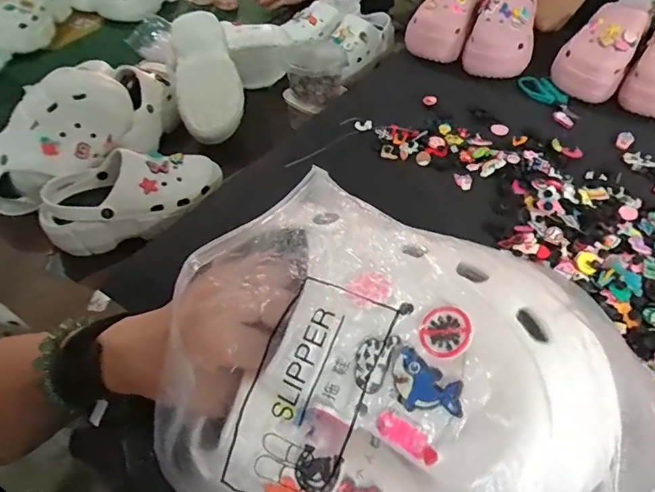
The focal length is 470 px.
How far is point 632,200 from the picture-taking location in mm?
608

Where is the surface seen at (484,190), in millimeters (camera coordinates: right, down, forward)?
(214, -75, 633)

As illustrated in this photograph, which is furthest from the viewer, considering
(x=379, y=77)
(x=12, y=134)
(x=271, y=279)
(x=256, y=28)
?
(x=256, y=28)

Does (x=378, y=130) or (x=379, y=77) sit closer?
(x=378, y=130)

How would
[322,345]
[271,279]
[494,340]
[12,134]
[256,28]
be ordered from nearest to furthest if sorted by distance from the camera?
[494,340], [322,345], [271,279], [12,134], [256,28]

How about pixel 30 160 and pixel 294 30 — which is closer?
pixel 30 160

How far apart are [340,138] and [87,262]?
40.8cm

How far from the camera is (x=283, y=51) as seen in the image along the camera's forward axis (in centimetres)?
88.5

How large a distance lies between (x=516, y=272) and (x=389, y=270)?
62mm

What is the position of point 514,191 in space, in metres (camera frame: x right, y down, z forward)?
(0.253, -0.073, 0.630)

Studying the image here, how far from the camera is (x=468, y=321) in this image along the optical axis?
20.7 cm

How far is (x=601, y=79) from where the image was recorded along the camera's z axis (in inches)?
28.98

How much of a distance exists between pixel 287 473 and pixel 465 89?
72.4 cm

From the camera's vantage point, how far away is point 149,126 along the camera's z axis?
2.631 ft

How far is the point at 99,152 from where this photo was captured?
0.679 meters

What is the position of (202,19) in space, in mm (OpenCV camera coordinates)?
(-217, -396, 828)

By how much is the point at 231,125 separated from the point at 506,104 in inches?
18.14

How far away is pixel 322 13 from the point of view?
3.329 feet

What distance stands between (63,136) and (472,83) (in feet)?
2.104

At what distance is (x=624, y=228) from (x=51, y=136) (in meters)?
0.754

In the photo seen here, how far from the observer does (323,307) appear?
0.224 meters

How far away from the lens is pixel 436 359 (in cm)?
20.6
